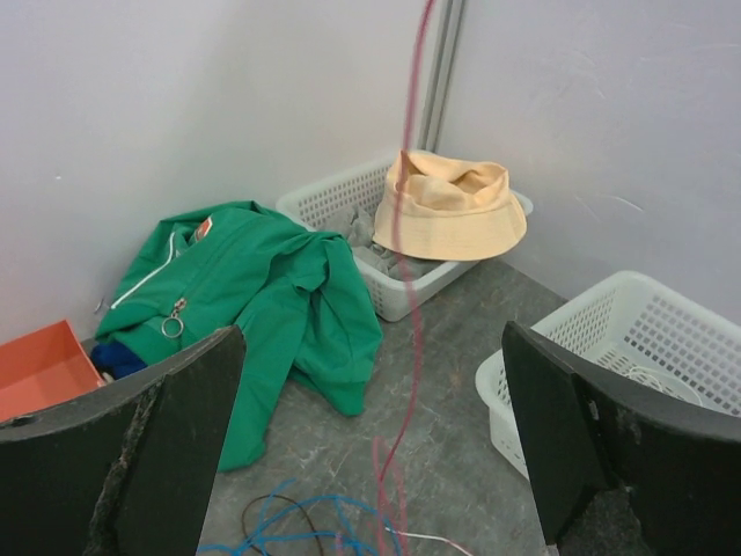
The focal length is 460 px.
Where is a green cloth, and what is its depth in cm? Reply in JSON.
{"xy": [250, 271], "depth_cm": 48.0}
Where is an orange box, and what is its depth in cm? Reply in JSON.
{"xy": [48, 370], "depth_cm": 50.8}
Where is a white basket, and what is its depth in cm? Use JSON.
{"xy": [629, 324], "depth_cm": 62.5}
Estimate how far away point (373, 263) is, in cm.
62.5
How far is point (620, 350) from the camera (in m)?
0.633
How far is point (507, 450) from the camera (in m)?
0.471
